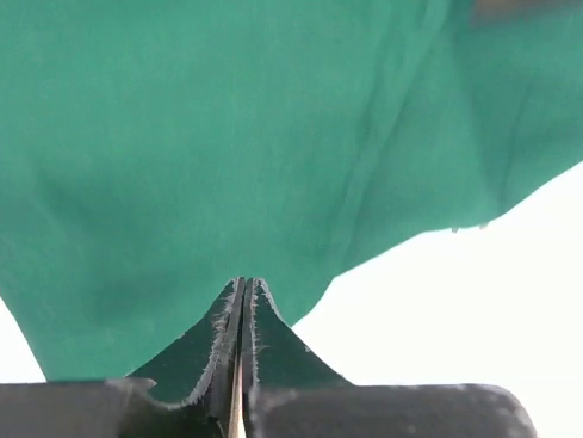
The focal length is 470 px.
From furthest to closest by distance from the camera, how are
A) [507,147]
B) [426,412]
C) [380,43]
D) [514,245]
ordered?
[514,245]
[507,147]
[380,43]
[426,412]

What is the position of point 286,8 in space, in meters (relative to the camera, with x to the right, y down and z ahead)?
(-0.003, -0.108, 0.235)

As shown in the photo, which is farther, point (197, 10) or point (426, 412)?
point (197, 10)

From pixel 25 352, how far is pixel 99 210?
0.339ft

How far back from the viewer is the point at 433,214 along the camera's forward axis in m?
0.272

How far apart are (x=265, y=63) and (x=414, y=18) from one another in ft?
0.294

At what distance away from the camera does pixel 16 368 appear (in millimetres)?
263

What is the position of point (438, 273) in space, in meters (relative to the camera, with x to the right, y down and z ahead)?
(0.099, 0.037, 0.319)

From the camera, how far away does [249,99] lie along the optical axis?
9.43 inches

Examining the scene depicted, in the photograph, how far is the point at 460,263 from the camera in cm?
32.2

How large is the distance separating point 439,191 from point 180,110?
0.152m

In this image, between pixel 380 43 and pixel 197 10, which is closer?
pixel 197 10

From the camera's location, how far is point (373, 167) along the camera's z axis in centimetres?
25.8

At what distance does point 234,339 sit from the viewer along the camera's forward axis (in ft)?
0.317

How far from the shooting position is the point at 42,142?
22.0 cm

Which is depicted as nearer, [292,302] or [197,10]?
[197,10]

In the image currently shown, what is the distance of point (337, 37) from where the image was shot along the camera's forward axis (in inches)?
9.57

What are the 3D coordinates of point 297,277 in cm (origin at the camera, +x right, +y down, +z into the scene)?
(0.3, 3.2, 25.9)

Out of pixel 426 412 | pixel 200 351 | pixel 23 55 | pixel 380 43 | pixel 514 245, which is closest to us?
pixel 426 412

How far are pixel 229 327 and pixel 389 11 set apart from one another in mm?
212

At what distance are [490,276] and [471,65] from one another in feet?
0.474

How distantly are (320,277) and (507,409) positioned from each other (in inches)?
8.97

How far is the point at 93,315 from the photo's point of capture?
9.58 inches
